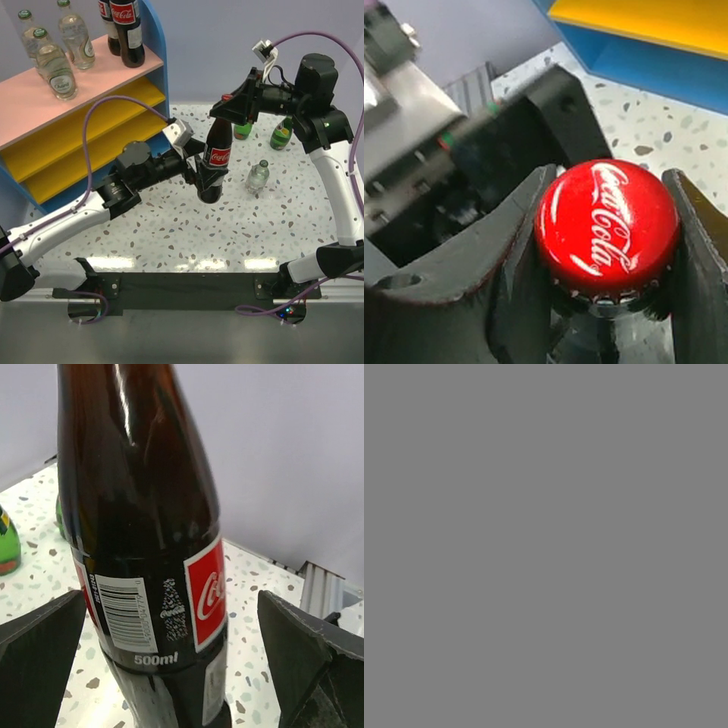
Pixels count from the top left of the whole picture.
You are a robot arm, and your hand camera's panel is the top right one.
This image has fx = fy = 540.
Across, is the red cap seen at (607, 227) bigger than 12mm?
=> Yes.
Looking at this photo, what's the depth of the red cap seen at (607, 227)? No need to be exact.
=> 10cm.
